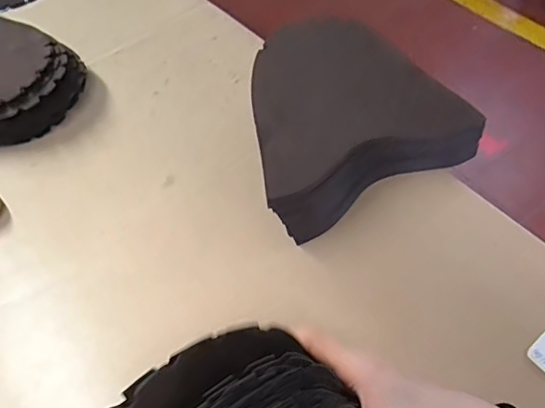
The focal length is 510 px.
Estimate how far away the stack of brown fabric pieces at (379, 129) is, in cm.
57.3
